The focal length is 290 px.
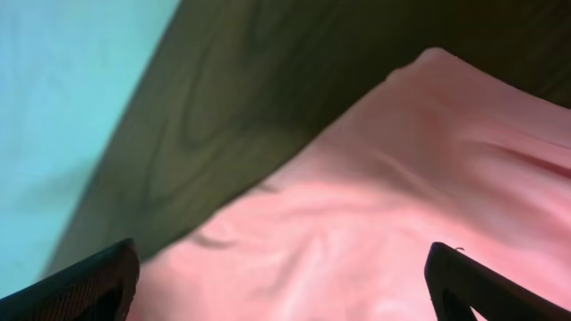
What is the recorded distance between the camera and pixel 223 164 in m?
0.24

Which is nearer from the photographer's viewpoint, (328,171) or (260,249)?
(328,171)

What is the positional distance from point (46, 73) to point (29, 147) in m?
0.09

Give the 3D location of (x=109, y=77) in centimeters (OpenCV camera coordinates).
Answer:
(-17.9, -8.5, 29.1)

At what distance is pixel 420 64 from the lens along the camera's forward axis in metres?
0.15

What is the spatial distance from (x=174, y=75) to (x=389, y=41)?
20.4 centimetres

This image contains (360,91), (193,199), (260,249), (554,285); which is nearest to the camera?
(554,285)

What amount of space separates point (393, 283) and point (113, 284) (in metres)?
0.14

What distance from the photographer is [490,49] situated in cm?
14.5

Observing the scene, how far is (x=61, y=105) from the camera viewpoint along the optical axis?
28.4cm

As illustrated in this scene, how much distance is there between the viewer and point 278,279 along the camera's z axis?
21.0cm

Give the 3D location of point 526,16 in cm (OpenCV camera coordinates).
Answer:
(11.4, -6.8, 13.7)

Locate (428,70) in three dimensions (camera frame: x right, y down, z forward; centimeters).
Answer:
(7.5, -4.8, 15.2)

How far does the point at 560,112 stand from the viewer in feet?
0.43

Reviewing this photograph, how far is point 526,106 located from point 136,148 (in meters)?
0.33

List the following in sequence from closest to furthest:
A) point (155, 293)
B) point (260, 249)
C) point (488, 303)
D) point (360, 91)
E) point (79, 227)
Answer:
point (488, 303) < point (360, 91) < point (260, 249) < point (155, 293) < point (79, 227)

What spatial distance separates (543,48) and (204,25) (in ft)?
0.78

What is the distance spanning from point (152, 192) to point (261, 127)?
15.4cm

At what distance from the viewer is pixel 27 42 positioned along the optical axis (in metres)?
0.23

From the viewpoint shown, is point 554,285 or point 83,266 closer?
point 83,266

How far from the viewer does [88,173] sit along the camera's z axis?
37.0 centimetres

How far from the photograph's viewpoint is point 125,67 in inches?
11.56

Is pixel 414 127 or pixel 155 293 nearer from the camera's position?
pixel 414 127
